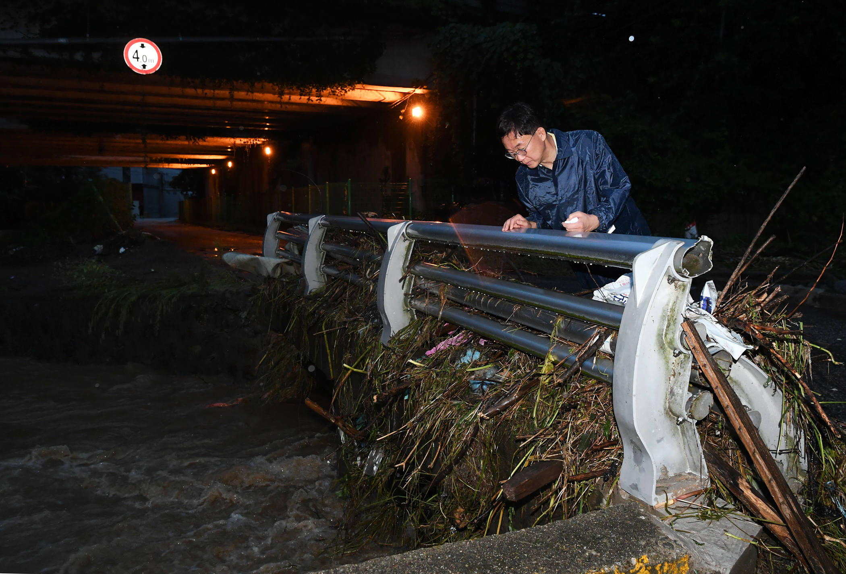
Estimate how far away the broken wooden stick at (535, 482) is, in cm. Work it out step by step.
Edge pixels: (503, 494), (562, 461)
Actual size ≈ 25.0 cm
Size in the image = √((562 − 503)² + (494 − 461)²) = 68 px
Focal length ≈ 570 px
Depth = focal length × actual size / size in the image = 570 × 25.0 / 68 = 209.6 cm
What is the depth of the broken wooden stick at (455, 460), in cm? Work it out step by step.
Edge pixels: (479, 427), (424, 497)
Actual size ≈ 40.3 cm
Size in the image = √((479 − 424)² + (497 − 427)²) = 89 px
Depth = focal length × actual size / size in the image = 570 × 40.3 / 89 = 258.1 cm
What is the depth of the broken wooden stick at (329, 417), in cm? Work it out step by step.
Edge pixels: (305, 398), (357, 435)
Actual size ≈ 41.2 cm
Size in the image = √((357 − 305)² + (435 − 398)²) = 64 px
Depth = focal length × actual size / size in the image = 570 × 41.2 / 64 = 366.9 cm
